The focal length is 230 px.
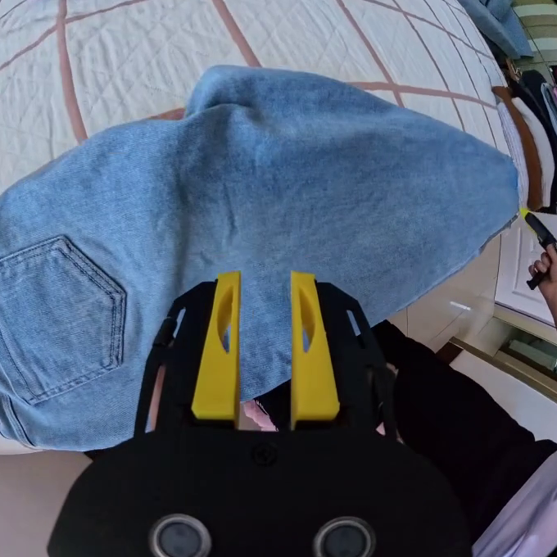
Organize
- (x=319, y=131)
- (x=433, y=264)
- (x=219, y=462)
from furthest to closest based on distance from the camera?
(x=433, y=264), (x=319, y=131), (x=219, y=462)

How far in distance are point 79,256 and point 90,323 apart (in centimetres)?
6.1

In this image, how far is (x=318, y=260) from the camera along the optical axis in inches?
8.76

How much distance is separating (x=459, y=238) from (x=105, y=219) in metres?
0.451

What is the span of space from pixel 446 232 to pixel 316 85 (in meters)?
0.264

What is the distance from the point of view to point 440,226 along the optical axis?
0.920ft

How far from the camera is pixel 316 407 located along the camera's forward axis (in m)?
0.064

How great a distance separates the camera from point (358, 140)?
0.675 feet

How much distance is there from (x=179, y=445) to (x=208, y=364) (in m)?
0.031

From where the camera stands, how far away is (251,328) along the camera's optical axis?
0.214 m

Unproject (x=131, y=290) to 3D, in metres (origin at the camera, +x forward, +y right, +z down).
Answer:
(0.169, -0.124, 0.010)

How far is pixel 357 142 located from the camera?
0.206 metres

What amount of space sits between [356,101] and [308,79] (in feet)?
0.205

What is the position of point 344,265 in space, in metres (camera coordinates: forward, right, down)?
(0.235, 0.069, -0.013)

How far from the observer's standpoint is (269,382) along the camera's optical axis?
240 mm

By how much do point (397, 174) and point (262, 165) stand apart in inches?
6.58

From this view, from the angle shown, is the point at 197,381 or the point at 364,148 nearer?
the point at 197,381

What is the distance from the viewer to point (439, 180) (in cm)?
26.8

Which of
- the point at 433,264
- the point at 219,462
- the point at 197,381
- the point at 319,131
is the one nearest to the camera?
the point at 219,462

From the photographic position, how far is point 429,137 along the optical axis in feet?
0.816

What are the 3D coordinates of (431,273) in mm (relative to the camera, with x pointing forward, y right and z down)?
(288, 217, -6)

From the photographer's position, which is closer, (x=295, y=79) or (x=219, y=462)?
(x=219, y=462)

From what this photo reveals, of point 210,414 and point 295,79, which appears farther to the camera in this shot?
point 295,79
